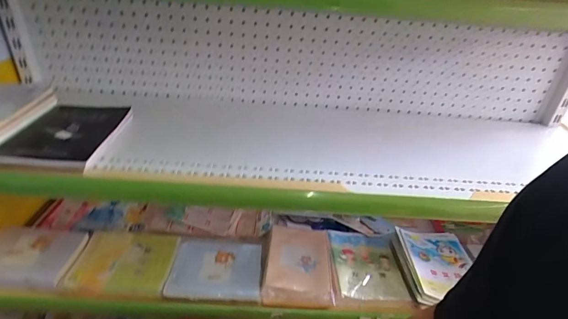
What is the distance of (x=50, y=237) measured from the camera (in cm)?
70.9

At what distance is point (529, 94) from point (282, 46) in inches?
22.46

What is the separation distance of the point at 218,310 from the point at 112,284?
0.657 feet

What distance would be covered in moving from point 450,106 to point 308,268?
0.490m

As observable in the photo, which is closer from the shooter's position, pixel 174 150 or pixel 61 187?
pixel 61 187

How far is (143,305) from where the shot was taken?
0.646 metres

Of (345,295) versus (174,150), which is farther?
(174,150)

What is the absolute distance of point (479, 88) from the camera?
0.780m

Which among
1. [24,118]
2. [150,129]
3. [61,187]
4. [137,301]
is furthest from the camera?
[150,129]

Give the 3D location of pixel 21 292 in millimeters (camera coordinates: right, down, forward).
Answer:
(-485, 245, 642)

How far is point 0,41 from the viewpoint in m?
0.713

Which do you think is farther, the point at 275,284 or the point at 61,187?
the point at 275,284

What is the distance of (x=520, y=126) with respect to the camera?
2.701 feet

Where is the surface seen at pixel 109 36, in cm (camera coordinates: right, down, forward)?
(-36.7, -26.0, 73.4)

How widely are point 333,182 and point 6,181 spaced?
0.469m

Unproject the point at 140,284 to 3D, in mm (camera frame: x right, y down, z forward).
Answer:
(-267, 232, 646)

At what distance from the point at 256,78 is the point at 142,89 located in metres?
0.264

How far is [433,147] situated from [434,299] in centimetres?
36.6

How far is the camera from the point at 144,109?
819 mm

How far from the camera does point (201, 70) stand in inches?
30.21

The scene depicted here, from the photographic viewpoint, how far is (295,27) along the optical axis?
71.1cm

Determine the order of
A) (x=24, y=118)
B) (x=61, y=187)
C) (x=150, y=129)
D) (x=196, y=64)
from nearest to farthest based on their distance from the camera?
(x=61, y=187), (x=24, y=118), (x=196, y=64), (x=150, y=129)

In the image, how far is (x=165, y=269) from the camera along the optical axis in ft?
2.261
